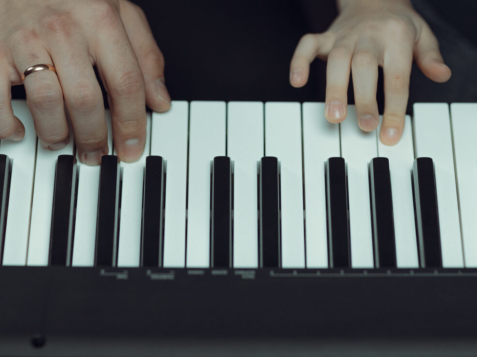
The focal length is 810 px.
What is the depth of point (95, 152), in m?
0.50
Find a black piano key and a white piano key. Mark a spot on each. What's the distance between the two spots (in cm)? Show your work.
Black piano key: at (108, 211), depth ≈ 48.2 cm
White piano key: at (246, 178), depth ≈ 50.0 cm
Gap across the image ≈ 8.4 cm
Depth gap = 50.0 − 48.2 = 1.8 cm
Total distance = √(gap across the image² + depth gap²) = √(8.4² + 1.8²) = 8.6 cm
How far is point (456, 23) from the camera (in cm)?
69.8
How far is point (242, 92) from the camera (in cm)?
63.3
